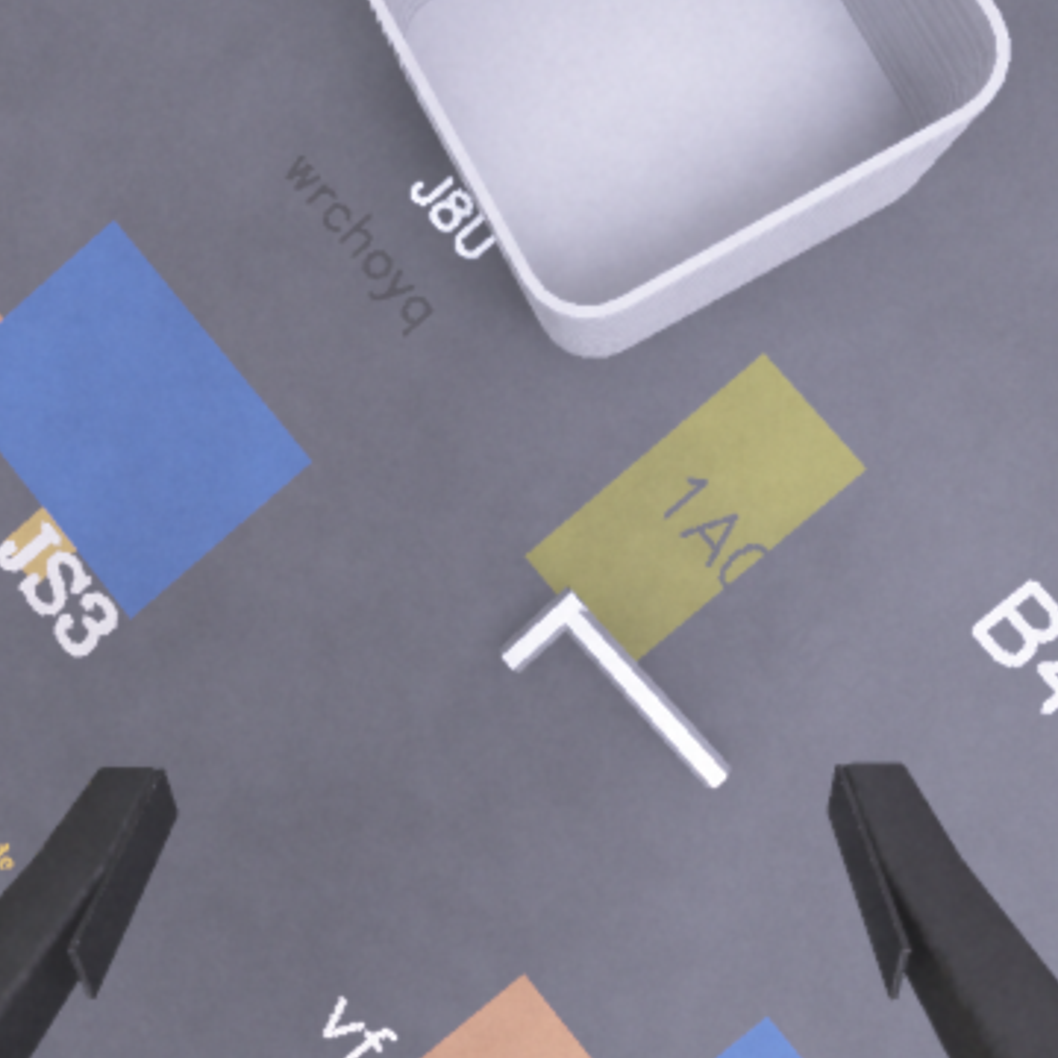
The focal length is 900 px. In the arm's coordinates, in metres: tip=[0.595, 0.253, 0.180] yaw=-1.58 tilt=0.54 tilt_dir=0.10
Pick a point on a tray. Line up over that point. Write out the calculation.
Tray: at (671, 27)
Where the gripper would land: (542, 684)
Error right in the image ≈ 0.035 m
Error up in the image ≈ 0.160 m
Image right, in the arm's axes = (cos(yaw), sin(yaw)) = (cos(-1.58), sin(-1.58)) = (-0.009, -1.000)
Image up, in the arm's axes = (-sin(yaw), cos(yaw)) = (1.000, -0.009)
Move = error right × image right + error up × image up = 0.035 × (-0.009, -1.000) + 0.160 × (1.000, -0.009) = (0.160, -0.036) m
Target = tip + move = (0.595, 0.253) + (0.160, -0.036) = (0.755, 0.217) m
Distance to move = √(0.160² + (-0.036)²) = 0.164 m
Lined up before the move (within 0.02 m)? 0.164 ≥ 0.02, so no
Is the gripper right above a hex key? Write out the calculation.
Hex key: at (621, 677)
Where the gripper would land: (542, 684)
Error right in the image ≈ 0.019 m
Error up in the image ≈ 0.003 m
Image right, in the arm's axes = (cos(yaw), sin(yaw)) = (cos(-1.58), sin(-1.58)) = (-0.009, -1.000)
Image up, in the arm's axes = (-sin(yaw), cos(yaw)) = (1.000, -0.009)
Move = error right × image right + error up × image up = 0.019 × (-0.009, -1.000) + 0.003 × (1.000, -0.009) = (0.003, -0.019) m
Target = tip + move = (0.595, 0.253) + (0.003, -0.019) = (0.598, 0.234) m
Distance to move = √(0.003² + (-0.019)²) = 0.019 m
Lined up (within 0.02 m)? 0.019 < 0.02, so yes
